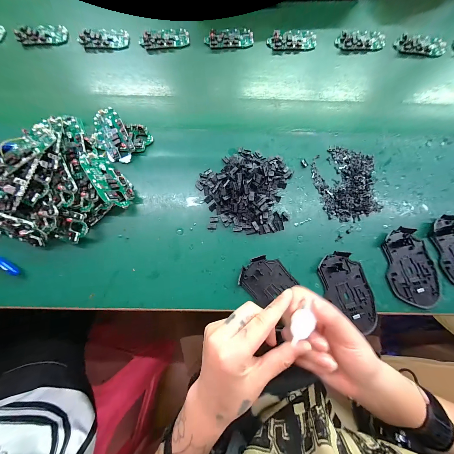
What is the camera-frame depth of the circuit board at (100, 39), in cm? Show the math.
Opposite edges: (77, 39), (130, 40)
Physical size across the line of sight ≈ 10.6 cm
Apparent size = √((130 − 77)² + (40 − 39)²) = 53 px
Focal length ≈ 200 px
Distance from the camera = focal length × physical size ÷ apparent size = 200 × 10.6 ÷ 53 = 40.0 cm
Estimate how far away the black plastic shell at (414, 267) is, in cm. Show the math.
Opposite edges: (391, 231), (429, 309)
Physical size across the line of sight ≈ 13.0 cm
Apparent size = √((429 − 391)² + (309 − 231)²) = 87 px
Distance from the camera = focal length × physical size ÷ apparent size = 200 × 13.0 ÷ 87 = 29.9 cm
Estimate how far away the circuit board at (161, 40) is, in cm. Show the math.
Opposite edges: (138, 41), (189, 37)
Physical size across the line of sight ≈ 10.3 cm
Apparent size = √((189 − 138)² + (41 − 37)²) = 51 px
Distance from the camera = focal length × physical size ÷ apparent size = 200 × 10.3 ÷ 51 = 40.4 cm
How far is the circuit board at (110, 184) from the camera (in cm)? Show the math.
Opposite edges: (81, 155), (130, 205)
Physical size across the line of sight ≈ 10.7 cm
Apparent size = √((130 − 81)² + (205 − 155)²) = 70 px
Distance from the camera = focal length × physical size ÷ apparent size = 200 × 10.7 ÷ 70 = 30.6 cm
